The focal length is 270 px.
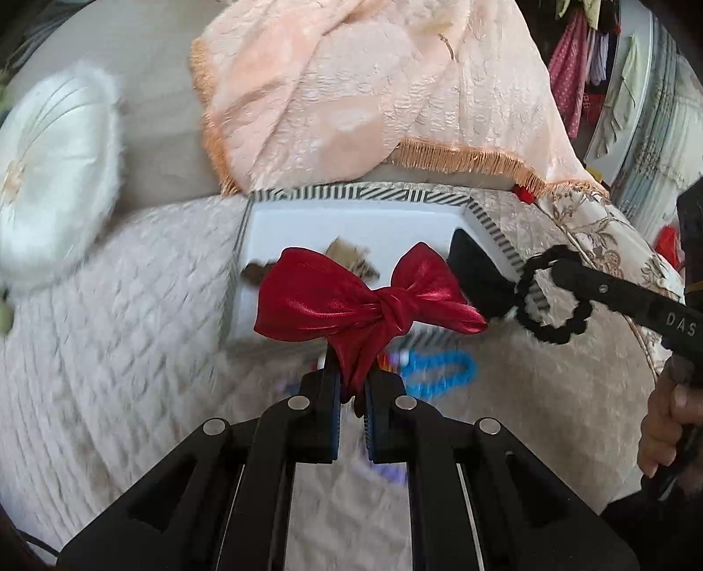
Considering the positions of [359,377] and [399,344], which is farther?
[399,344]

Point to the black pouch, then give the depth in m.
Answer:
(478, 281), 0.263 m

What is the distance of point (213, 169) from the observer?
0.39 metres

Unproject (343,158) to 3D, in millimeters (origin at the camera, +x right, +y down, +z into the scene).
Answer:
(-11, -199, 393)

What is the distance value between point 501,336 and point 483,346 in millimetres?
29

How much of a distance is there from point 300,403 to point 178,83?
1.620ft

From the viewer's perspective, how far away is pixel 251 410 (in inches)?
7.39

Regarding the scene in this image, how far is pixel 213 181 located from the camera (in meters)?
0.41

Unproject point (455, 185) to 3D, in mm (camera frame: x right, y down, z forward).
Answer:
(218, -209, 516)

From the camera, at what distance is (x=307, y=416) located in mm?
74

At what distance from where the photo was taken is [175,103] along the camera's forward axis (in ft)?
0.99

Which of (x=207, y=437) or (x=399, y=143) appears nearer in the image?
(x=207, y=437)

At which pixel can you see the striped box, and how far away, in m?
[366, 192], 0.361 m

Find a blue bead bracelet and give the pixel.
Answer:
[441,373]

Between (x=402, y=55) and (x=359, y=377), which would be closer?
(x=359, y=377)

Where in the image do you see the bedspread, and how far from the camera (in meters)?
(131, 307), 0.235 meters

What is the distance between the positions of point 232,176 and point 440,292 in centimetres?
37.4

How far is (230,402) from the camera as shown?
189mm

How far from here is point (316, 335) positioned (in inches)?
4.48

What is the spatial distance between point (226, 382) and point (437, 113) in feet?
1.58

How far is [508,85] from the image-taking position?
0.37 metres
